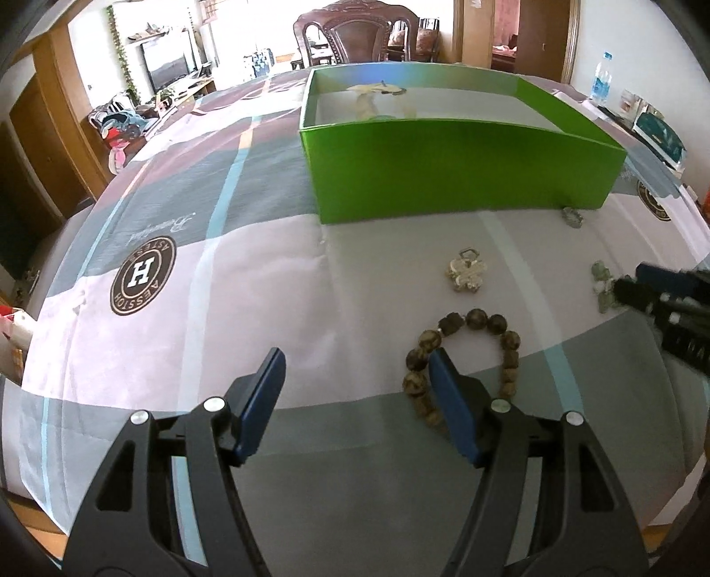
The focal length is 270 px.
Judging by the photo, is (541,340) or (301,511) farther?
(541,340)

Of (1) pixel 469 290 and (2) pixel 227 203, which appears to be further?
(2) pixel 227 203

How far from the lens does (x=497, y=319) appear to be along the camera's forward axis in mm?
130

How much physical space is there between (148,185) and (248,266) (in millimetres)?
257

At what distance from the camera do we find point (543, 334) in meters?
0.127

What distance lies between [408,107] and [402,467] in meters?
0.278

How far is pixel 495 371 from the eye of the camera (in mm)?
120

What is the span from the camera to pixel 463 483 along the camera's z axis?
0.090 m

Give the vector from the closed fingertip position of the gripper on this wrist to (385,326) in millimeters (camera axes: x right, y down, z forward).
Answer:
(16, -12, 9)

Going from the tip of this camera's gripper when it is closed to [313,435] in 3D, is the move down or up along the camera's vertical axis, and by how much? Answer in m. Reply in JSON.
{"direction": "down", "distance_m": 0.036}

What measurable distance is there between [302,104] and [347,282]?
0.122 m

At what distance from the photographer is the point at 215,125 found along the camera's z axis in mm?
354

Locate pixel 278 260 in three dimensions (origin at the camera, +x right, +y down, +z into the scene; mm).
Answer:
(-49, -14, 171)

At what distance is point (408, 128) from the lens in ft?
0.422

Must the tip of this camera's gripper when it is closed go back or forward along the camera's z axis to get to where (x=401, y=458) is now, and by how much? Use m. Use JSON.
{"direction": "back", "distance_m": 0.029}

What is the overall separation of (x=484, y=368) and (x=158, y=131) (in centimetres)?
70.4

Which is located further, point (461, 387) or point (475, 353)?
point (475, 353)

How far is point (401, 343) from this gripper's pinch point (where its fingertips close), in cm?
2.4

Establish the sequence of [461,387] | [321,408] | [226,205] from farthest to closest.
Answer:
[226,205] > [321,408] > [461,387]

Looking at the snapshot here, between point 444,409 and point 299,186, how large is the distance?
19.5cm

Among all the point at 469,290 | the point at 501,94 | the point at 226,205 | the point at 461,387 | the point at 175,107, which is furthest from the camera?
the point at 175,107

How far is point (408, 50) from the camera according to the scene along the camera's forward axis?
0.710m

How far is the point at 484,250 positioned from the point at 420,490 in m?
0.144

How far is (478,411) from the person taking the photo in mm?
71

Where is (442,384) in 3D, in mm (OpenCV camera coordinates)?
(33, 39, 95)

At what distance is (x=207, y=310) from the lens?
15.3 centimetres

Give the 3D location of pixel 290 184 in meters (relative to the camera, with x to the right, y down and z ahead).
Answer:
(-0.055, -0.083, 0.219)
